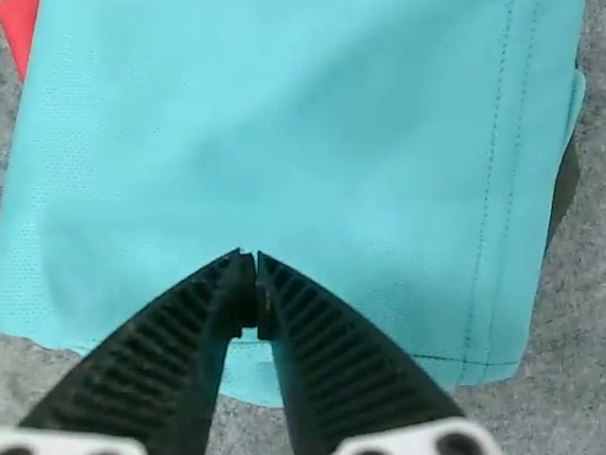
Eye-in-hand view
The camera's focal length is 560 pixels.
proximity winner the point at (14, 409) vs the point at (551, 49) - the point at (551, 49)
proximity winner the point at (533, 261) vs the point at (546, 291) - the point at (533, 261)
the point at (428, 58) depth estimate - 160 mm
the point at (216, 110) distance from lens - 165 mm
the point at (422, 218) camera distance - 164 mm
